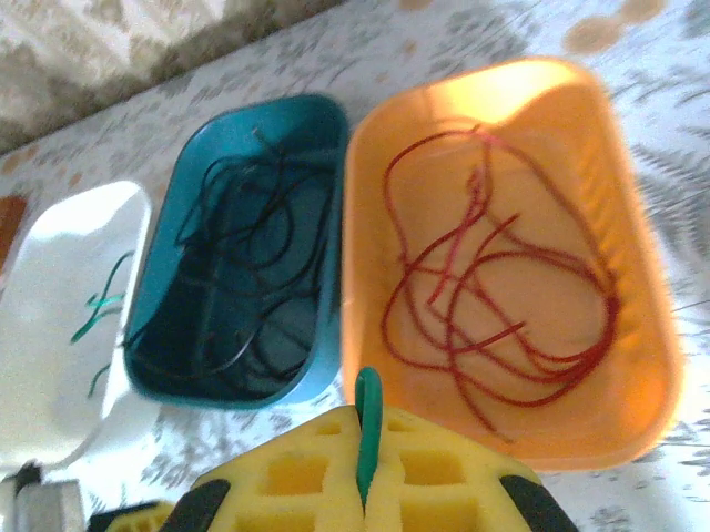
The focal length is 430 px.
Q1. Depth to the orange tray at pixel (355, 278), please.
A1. 26.8 cm

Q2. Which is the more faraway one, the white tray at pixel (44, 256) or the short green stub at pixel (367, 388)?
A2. The white tray

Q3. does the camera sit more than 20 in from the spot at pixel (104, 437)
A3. No

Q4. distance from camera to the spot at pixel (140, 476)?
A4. 34.4 cm

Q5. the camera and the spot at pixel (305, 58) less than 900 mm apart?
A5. Yes

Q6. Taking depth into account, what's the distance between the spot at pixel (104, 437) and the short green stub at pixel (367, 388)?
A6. 29.8 cm

